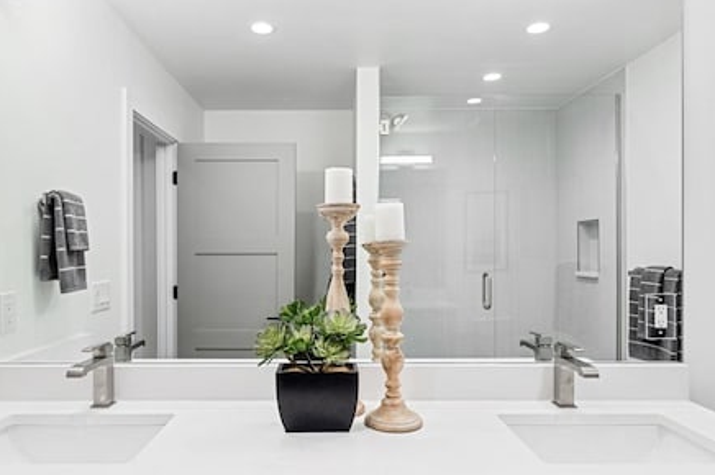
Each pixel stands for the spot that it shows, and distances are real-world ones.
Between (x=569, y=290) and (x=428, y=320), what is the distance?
424 mm

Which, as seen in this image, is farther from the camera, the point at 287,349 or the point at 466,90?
the point at 466,90

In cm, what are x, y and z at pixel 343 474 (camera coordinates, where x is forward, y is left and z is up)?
(115, 3, -46)

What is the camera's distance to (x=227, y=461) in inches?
48.3

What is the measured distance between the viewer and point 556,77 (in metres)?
1.78

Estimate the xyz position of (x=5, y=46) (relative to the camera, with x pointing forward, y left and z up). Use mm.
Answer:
(1719, 1031, 559)

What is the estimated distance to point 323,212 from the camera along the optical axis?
1.62 metres

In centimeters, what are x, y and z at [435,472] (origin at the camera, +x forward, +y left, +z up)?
(117, -15, -46)

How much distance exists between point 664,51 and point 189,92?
1405mm

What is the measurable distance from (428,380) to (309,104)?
0.88 metres

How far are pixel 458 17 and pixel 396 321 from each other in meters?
0.93

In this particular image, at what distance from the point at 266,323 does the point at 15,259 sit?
75cm

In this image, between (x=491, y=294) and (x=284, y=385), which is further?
(x=491, y=294)

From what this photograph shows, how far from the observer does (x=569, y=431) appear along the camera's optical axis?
5.30 feet

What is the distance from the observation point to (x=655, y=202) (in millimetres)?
1782

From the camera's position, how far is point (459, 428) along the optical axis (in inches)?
58.1

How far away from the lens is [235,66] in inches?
69.1

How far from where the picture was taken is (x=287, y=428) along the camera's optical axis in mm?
1414

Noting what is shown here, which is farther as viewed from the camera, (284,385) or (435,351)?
(435,351)

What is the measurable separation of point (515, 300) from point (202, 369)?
94cm

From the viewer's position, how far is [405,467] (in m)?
1.19
